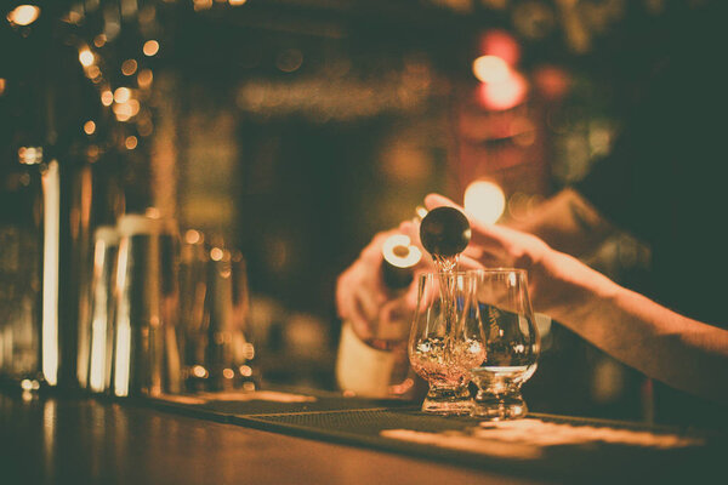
<question>Depth of the stainless steel shaker at <146, 307> from the viewer?</question>
<answer>Roughly 118.2 centimetres.</answer>
<question>What's the end-to-end length of the drinking glass at <502, 341>?</question>
<answer>Roughly 11.3 centimetres.</answer>
<question>Tell me the distance from the viewpoint to the drinking glass at <502, 341>.</question>
<answer>Roughly 92.0 centimetres.</answer>
<question>Using depth, how far is the stainless steel shaker at <146, 307> from the drinking glass at <502, 341>?</question>
<answer>Roughly 41.0 centimetres.</answer>
